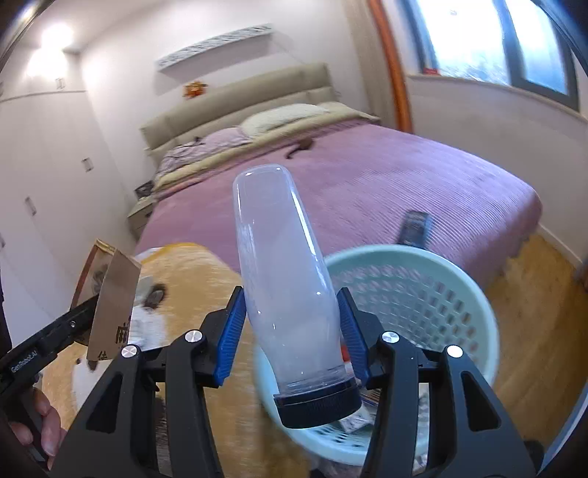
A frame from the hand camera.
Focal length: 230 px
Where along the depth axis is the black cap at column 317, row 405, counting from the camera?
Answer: 3.1 inches.
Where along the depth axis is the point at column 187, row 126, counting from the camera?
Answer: 68.0 inches.
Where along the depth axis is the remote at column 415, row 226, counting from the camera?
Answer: 21.6 inches.
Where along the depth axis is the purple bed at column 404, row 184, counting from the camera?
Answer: 29.4 inches.
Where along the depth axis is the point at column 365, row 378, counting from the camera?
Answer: 2.5 inches.
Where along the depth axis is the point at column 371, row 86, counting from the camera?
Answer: 76.5 inches.
